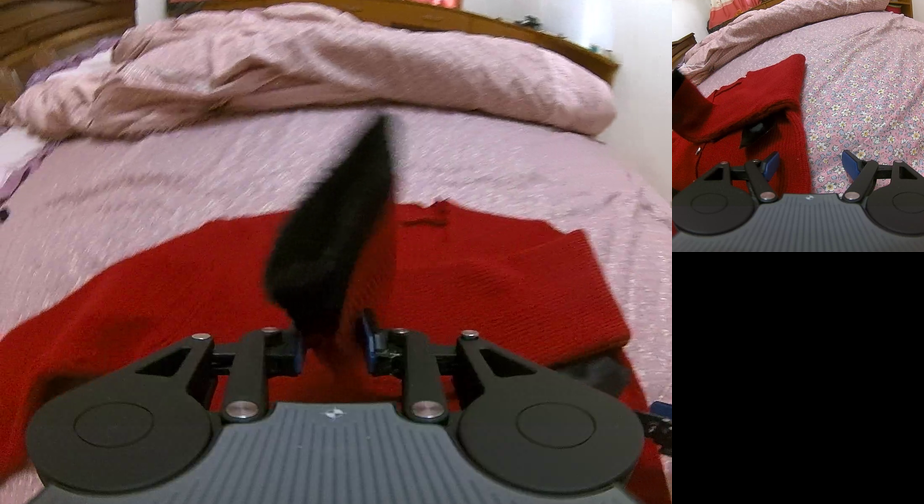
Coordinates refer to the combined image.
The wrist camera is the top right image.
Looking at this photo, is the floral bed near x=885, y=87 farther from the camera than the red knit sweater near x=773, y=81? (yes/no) No.
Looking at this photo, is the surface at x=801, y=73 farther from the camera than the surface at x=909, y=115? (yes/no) Yes.
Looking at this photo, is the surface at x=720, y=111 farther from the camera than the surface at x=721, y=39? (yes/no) No.
